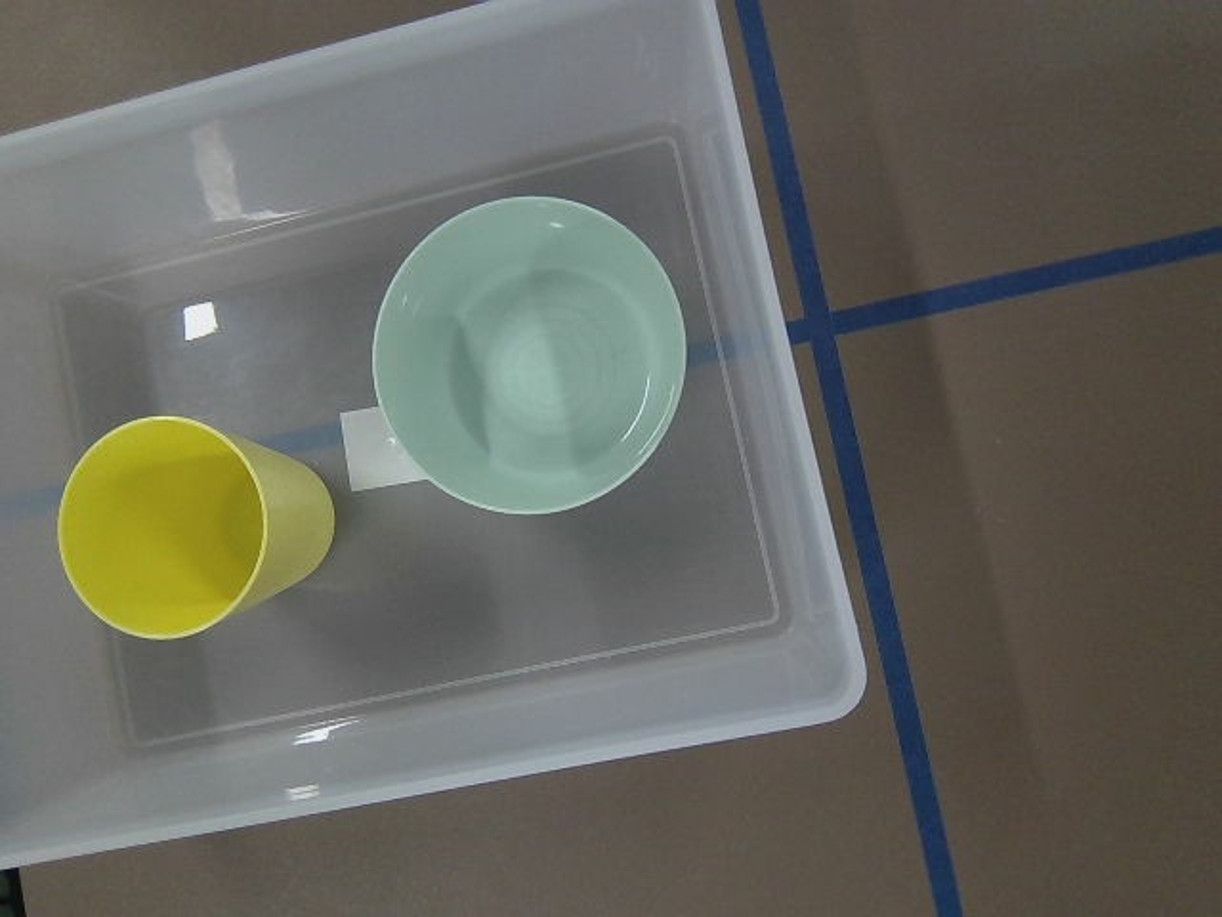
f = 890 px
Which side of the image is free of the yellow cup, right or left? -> Right
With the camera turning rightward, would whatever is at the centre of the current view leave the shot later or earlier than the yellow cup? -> Later
